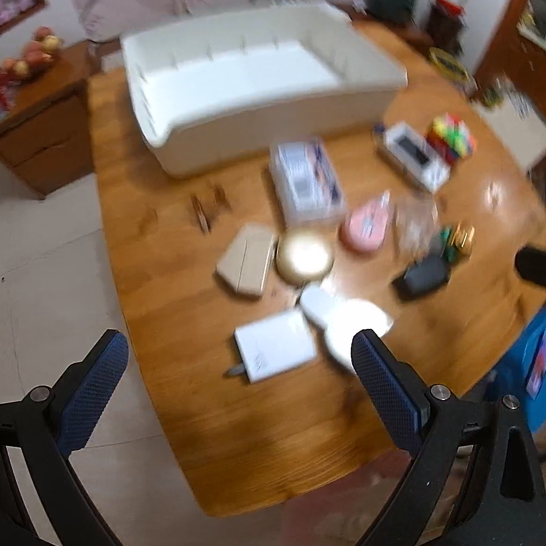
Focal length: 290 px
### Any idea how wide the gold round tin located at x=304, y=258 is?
about 2.3 inches

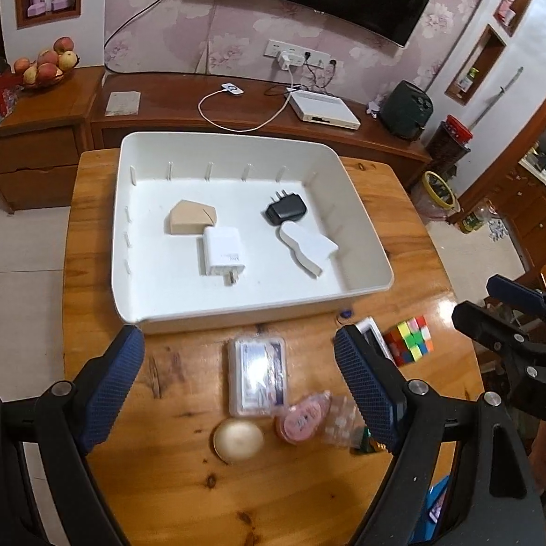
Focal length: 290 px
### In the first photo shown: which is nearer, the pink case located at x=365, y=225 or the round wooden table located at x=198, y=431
the round wooden table

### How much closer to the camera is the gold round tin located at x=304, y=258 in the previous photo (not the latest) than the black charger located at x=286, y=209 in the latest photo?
5.3 inches

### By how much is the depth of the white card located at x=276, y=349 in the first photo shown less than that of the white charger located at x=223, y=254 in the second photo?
3.9 inches

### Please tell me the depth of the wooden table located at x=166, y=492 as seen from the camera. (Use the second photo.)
about 8.4 inches

